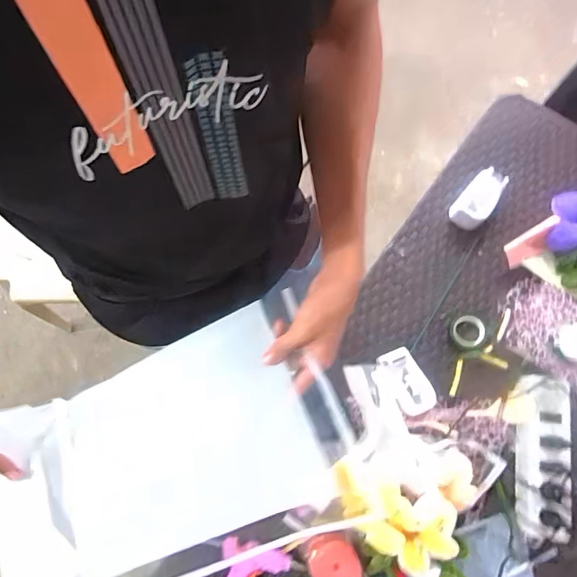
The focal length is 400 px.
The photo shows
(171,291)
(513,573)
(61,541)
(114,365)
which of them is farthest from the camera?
(114,365)

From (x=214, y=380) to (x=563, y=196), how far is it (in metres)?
0.659

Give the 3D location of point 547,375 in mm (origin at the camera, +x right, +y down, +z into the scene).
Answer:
(417, 144, 676)

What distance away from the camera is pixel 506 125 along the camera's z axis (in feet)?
2.730

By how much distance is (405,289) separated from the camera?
0.725 m

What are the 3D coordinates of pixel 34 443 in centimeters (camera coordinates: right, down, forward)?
(-33.5, 20.4, 49.5)

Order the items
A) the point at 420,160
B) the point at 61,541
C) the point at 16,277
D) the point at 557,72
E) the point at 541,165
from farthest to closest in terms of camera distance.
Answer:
the point at 557,72 → the point at 420,160 → the point at 16,277 → the point at 541,165 → the point at 61,541

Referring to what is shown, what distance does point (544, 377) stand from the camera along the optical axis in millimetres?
674

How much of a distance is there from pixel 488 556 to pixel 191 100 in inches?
30.76

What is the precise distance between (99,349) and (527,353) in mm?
1251

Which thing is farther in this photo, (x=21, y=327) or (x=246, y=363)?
(x=21, y=327)

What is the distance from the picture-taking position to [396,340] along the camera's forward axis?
69.9 centimetres

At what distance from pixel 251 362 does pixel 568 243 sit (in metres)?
0.573

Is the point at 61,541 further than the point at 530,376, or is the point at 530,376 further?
the point at 530,376

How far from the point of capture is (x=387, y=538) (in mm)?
574

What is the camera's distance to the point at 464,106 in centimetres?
180.6

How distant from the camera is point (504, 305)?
72.8 centimetres

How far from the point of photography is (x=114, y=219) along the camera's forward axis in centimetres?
34.9

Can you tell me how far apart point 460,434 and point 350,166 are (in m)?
0.490

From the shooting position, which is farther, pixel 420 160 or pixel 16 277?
pixel 420 160

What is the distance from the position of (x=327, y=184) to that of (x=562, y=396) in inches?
21.07

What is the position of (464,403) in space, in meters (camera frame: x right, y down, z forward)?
(0.277, 0.184, 0.646)

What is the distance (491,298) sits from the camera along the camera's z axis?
2.393ft
